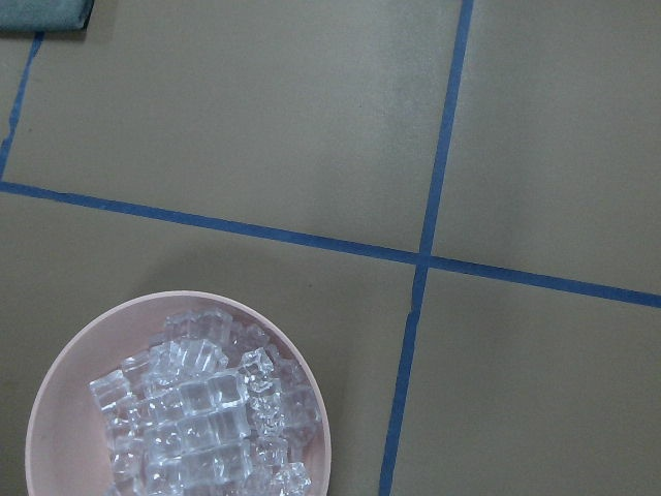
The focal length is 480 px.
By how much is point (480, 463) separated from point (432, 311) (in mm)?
123

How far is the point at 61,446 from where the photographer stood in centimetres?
33.6

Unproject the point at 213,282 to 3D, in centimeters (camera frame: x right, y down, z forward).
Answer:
(-10.3, 3.2, 41.7)

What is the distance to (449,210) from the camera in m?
0.406

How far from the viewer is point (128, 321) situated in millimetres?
340

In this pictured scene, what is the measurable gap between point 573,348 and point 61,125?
0.496 meters

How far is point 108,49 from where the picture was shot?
1.505ft

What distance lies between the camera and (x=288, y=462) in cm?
34.3

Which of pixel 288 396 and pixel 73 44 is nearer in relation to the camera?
pixel 288 396

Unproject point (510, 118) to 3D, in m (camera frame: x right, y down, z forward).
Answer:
(0.154, -0.110, 0.412)

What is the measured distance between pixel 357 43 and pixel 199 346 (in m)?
0.297

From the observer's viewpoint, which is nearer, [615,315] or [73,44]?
[615,315]

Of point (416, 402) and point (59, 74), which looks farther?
point (59, 74)

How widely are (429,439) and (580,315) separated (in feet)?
0.517

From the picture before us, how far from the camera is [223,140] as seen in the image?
1.425ft

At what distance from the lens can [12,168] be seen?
451 mm

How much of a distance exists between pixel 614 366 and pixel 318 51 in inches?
14.40

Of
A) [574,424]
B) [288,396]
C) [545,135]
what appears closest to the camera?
[288,396]

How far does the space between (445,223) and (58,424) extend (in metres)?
0.330

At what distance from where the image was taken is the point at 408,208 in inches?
16.11

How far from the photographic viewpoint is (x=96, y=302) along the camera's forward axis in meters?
0.425

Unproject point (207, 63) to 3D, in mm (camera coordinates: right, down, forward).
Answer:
(-117, -171, 447)

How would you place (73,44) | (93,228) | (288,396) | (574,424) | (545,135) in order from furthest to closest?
(73,44), (93,228), (545,135), (574,424), (288,396)
